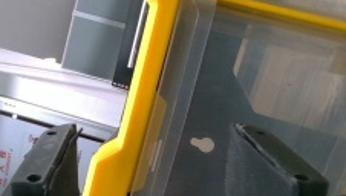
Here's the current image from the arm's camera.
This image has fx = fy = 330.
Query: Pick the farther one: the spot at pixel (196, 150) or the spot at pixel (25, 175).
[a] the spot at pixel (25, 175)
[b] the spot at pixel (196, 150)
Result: [b] the spot at pixel (196, 150)
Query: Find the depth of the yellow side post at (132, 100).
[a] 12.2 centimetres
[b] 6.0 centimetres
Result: [a] 12.2 centimetres
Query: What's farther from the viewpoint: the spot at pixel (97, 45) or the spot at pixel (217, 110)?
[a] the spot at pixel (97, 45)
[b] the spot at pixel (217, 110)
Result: [a] the spot at pixel (97, 45)
